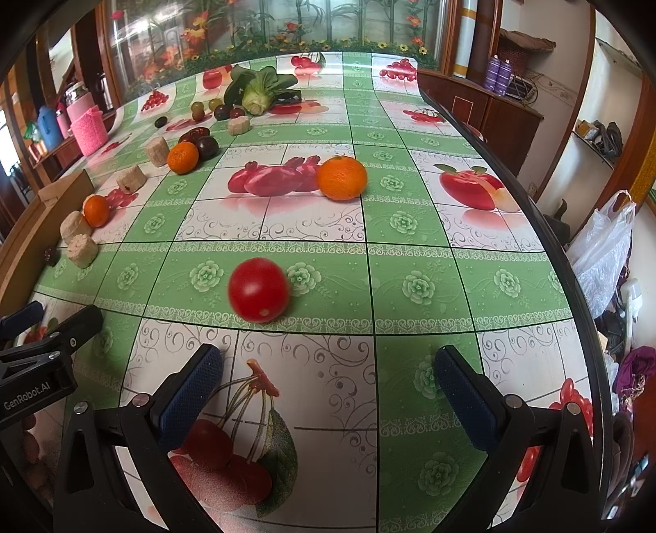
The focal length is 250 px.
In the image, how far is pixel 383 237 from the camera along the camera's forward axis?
15.5 cm

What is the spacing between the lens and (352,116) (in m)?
0.290

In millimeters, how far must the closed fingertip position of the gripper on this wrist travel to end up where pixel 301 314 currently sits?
22

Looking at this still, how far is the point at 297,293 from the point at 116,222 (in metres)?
0.194

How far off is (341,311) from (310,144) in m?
0.189

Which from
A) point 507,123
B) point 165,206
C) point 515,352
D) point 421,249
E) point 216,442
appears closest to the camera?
point 216,442

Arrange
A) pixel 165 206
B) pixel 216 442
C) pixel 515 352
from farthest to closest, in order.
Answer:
pixel 165 206
pixel 515 352
pixel 216 442

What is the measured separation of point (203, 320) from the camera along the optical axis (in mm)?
121

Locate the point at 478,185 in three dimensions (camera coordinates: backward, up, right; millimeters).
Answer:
(-198, 84, 145)

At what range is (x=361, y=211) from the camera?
0.170 metres

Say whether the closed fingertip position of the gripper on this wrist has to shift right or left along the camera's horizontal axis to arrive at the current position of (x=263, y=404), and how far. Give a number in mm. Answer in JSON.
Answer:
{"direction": "left", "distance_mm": 28}

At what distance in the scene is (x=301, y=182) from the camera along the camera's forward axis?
0.627 ft

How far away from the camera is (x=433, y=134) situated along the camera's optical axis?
26.5 cm

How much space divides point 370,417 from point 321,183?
0.480 ft

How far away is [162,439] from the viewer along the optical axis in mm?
51

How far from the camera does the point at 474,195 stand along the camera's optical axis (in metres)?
0.188

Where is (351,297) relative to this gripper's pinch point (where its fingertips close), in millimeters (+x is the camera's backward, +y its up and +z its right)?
(-1, 24, 12)

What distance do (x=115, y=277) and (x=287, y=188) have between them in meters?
0.149

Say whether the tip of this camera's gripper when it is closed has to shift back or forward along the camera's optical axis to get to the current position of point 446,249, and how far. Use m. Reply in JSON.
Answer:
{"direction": "forward", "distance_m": 0.021}

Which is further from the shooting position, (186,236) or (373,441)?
(186,236)

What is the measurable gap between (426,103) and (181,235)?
45.1cm

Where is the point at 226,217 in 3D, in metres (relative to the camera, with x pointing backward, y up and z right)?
(-0.167, 0.040, -0.071)

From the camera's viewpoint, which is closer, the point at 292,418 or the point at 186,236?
the point at 292,418

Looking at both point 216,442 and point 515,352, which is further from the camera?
point 515,352

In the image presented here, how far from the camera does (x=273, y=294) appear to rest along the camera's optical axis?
107 millimetres

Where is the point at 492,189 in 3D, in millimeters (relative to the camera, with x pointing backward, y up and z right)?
(-194, 81, 160)

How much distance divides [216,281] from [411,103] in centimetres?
43.0
